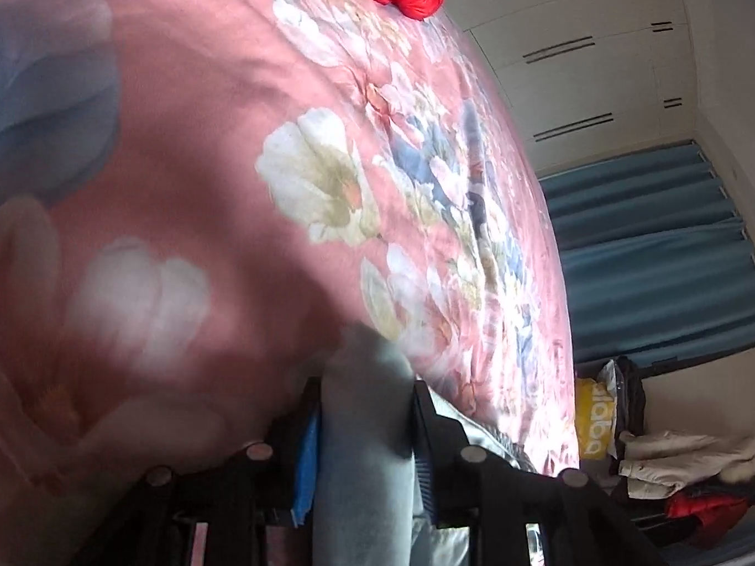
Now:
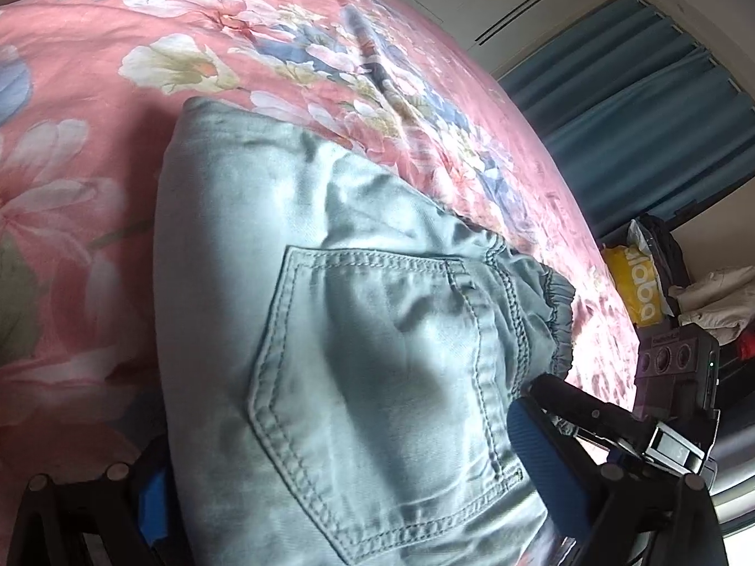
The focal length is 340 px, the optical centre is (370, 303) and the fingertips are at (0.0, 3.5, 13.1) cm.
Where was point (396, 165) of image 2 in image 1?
[471, 349]
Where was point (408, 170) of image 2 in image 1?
[477, 351]
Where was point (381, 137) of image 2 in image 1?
[470, 311]
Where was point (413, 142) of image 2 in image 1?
[488, 312]
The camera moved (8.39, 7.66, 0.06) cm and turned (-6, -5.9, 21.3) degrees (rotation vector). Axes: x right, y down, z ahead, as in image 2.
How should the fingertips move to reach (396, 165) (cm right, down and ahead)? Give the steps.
Same point in image 1: (471, 349)
Lens distortion: small
With the camera's turn undone = (471, 349) rotated by (6, 5.9, -21.3) degrees = (513, 267)
Shift in x = 513 - 396 = 117 px
Pixels from centre = 513 - 370 = 143 px
Depth = (focal length × move right - pixels from centre × move ahead) / shift = (340 × 8.39 - 143 × 0.06) / 117 = (2852.6 - 8.58) / 117 = 2844.02 / 117 = 24.3 cm
Right of the camera ≈ 1.9 cm
Down from the camera ≈ -10.5 cm
Offset = (right, down, depth) - fingertips = (1.9, -10.5, 24.3) - (0.0, 3.5, 13.1) = (1.9, -14.0, 11.2) cm
Between the fingers? no
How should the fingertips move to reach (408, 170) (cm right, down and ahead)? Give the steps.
Same point in image 1: (477, 351)
Lens distortion: small
With the camera's turn undone = (477, 351) rotated by (6, 5.9, -21.3) degrees = (520, 267)
Shift in x = 520 - 408 = 112 px
Pixels from centre = 520 - 370 = 150 px
Depth = (focal length × move right - pixels from centre × move ahead) / shift = (340 × 8.39 - 150 × 0.06) / 112 = (2852.6 - 9) / 112 = 2843.6 / 112 = 25.4 cm
Right of the camera ≈ 3.0 cm
Down from the camera ≈ -10.5 cm
Offset = (right, down, depth) - fingertips = (3.0, -10.5, 25.4) - (0.0, 3.5, 13.1) = (3.0, -14.0, 12.3) cm
Between the fingers? no
